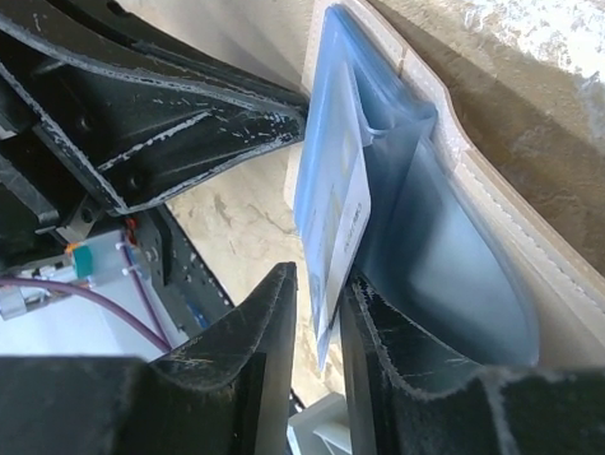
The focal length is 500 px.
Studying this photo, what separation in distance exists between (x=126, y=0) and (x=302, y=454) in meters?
0.30

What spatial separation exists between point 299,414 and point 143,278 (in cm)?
34.1

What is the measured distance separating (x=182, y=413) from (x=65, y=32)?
156mm

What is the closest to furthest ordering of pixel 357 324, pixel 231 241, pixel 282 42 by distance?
pixel 357 324
pixel 282 42
pixel 231 241

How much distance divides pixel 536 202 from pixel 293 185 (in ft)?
0.39

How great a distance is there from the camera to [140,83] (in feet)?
0.55

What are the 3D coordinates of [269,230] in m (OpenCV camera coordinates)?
(-0.017, 0.001, 0.265)

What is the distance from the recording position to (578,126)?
11.1 centimetres

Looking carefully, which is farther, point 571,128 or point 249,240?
point 249,240

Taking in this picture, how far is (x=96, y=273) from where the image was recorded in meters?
0.82

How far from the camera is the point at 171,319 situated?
1.591 feet

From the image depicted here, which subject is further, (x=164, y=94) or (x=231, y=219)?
(x=231, y=219)

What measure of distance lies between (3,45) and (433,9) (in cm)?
13.2

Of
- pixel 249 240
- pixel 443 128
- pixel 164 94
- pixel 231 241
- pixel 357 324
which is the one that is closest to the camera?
pixel 357 324

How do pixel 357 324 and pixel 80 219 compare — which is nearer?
pixel 357 324

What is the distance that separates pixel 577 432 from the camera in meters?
0.03

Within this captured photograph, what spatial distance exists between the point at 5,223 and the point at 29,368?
411 millimetres

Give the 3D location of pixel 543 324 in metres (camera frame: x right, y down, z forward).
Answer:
(0.054, 0.022, 0.110)

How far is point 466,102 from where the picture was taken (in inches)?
5.31

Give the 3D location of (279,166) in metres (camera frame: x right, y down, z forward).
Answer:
(-0.011, -0.029, 0.234)

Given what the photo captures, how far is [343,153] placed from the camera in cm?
13.8

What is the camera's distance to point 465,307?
0.401ft

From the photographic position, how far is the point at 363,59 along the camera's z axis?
5.40 inches
